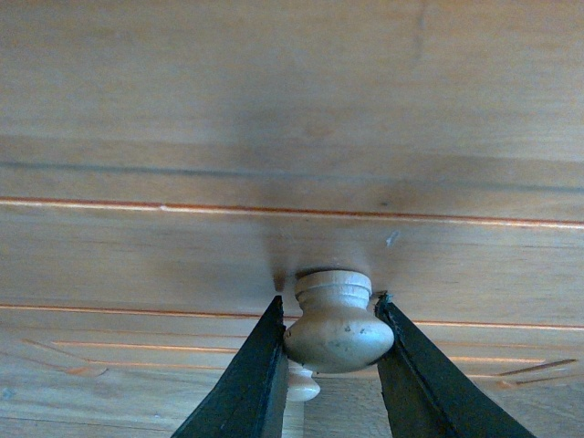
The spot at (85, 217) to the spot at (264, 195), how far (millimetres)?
32 mm

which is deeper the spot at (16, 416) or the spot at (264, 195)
The spot at (16, 416)

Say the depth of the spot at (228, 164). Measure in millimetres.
54 mm

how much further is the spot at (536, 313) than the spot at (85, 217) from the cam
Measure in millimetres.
40 mm

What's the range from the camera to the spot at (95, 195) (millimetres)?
60 mm

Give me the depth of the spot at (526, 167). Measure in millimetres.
52 mm

